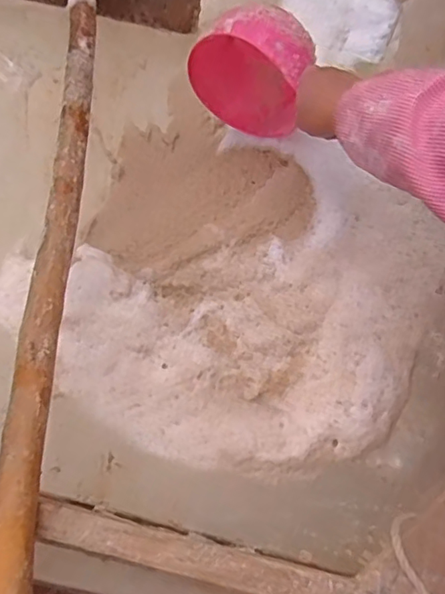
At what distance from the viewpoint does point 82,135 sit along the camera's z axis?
544 mm

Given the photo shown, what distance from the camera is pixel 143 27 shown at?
2.615 ft

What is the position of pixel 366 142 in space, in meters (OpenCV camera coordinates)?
(0.122, -0.129, 0.431)

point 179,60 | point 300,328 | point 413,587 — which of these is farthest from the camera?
point 179,60

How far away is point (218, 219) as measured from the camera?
0.63 m

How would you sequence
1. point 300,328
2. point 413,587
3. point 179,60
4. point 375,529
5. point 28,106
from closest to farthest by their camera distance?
1. point 413,587
2. point 375,529
3. point 300,328
4. point 28,106
5. point 179,60

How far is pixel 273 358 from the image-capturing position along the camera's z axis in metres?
0.55

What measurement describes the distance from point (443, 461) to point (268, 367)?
192 mm

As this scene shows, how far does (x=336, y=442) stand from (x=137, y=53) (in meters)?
0.62

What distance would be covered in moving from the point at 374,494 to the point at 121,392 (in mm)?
262

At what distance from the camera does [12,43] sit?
73.5 centimetres

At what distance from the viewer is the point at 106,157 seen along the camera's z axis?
69.9 cm

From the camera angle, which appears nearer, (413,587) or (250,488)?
(413,587)

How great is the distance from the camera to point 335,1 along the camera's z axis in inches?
31.82

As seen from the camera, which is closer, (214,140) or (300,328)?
(300,328)

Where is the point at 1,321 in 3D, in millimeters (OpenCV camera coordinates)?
(-226, 25, 559)

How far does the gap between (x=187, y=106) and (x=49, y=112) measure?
0.19 m

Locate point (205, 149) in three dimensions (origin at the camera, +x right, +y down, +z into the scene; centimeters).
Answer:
(-2.2, -20.8, 74.1)

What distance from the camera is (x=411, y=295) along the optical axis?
0.55 meters

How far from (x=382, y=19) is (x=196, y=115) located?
0.33 m

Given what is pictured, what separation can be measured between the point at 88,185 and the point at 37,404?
368mm

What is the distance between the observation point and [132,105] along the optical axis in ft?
2.43

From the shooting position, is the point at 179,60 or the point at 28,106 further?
the point at 179,60
